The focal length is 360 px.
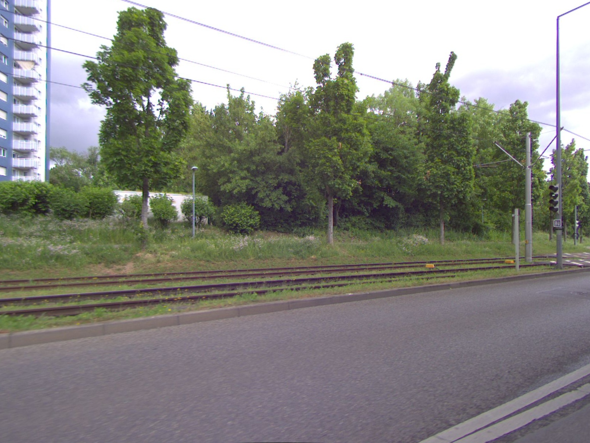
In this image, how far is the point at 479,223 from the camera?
1415 inches

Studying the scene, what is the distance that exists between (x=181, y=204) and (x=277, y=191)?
583cm

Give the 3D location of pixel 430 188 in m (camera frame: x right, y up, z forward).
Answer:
(9.03, 2.15, 24.56)

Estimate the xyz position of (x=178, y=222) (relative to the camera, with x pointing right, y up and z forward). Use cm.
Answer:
(-693, -6, 2131)

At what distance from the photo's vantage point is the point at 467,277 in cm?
1023

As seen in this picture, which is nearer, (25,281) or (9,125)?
(25,281)

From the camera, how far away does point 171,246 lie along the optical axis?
15.4 m

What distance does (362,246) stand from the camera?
20934 millimetres

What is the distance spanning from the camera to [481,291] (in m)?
8.68

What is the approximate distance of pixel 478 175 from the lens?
3601cm

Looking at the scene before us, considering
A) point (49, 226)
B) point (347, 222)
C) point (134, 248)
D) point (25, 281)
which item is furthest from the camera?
point (347, 222)

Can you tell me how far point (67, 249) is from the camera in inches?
504

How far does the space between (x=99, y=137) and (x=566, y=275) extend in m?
17.6

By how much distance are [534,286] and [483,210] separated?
31.9 m

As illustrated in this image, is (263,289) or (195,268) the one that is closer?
(263,289)

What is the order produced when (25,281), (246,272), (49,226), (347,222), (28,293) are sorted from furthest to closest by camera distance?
(347,222) → (49,226) → (246,272) → (25,281) → (28,293)

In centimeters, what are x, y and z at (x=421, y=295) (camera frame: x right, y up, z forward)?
(270, -152, 787)

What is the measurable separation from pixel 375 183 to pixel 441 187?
239 inches

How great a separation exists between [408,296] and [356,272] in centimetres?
515

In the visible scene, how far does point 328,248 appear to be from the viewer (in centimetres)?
1920

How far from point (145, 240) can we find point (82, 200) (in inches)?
240

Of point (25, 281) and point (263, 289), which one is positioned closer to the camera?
point (263, 289)

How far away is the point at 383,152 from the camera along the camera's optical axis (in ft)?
87.5
